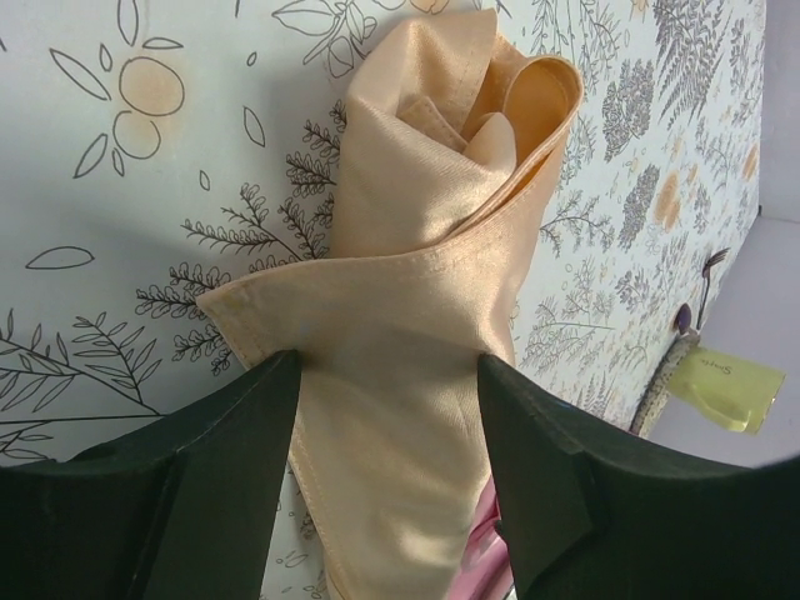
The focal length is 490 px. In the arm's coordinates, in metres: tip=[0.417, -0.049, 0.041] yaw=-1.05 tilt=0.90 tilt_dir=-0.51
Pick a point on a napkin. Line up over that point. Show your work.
Napkin: at (425, 250)
Going straight down, the gripper lands at: (385, 363)
Gap right in the image ≈ 0.002 m
Gap up in the image ≈ 0.039 m
Image right, in the arm's axes = (cos(yaw), sin(yaw)) = (cos(-1.05), sin(-1.05)) = (0.498, -0.867)
Image up, in the arm's axes = (-sin(yaw), cos(yaw)) = (0.867, 0.498)
Move = gap right × image right + gap up × image up = 0.002 × (0.498, -0.867) + 0.039 × (0.867, 0.498) = (0.035, 0.018) m
Goal = tip + move = (0.417, -0.049) + (0.035, 0.018) = (0.452, -0.031) m
Distance to move = √(0.035² + 0.018²) = 0.039 m
Lined up to begin with (within 0.02 m)? 0.039 ≥ 0.02, so no
